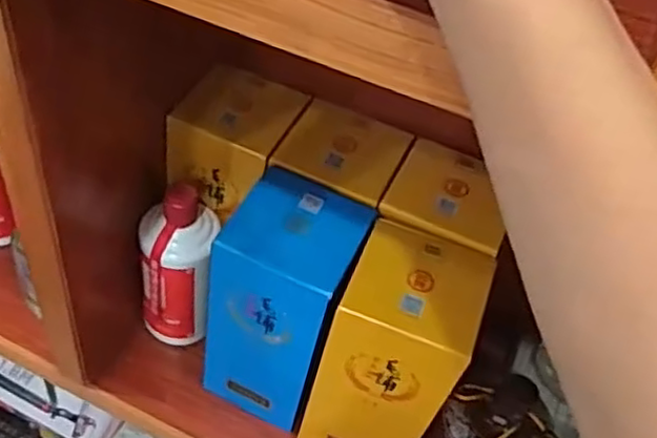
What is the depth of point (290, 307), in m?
0.58
